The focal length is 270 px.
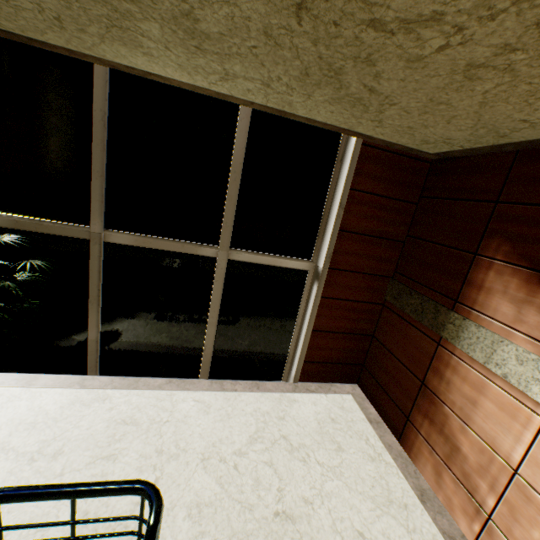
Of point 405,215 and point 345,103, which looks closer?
point 345,103

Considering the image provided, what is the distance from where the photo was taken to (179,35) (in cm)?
163

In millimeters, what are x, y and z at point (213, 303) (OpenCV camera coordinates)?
(-716, 425, 3445)

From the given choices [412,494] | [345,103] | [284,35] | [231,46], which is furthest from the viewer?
[412,494]

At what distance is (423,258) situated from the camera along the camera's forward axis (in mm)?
3248

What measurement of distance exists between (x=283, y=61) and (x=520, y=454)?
331 centimetres

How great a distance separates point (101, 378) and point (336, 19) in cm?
397

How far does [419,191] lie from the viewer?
342 centimetres

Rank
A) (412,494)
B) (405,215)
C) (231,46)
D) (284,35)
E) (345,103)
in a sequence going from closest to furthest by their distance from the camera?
(284,35) < (231,46) < (345,103) < (412,494) < (405,215)

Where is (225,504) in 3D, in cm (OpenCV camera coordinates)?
(-37, 195, 224)

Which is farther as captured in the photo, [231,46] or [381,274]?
[381,274]

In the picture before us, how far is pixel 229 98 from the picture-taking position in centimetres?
259

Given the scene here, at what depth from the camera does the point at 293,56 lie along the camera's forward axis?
1600mm

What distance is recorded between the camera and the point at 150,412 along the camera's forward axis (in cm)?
296

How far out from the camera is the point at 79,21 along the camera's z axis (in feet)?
5.59

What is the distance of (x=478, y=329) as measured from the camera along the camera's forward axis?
8.13 feet

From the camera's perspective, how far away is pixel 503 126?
1950 millimetres

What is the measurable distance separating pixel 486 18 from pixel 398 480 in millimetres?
3604

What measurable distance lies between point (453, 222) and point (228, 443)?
3337 millimetres

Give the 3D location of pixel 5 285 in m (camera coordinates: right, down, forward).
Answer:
(-2.17, 0.13, 2.21)

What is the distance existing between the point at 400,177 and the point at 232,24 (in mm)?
2620

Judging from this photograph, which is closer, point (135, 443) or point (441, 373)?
point (135, 443)

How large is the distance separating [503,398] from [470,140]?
222cm
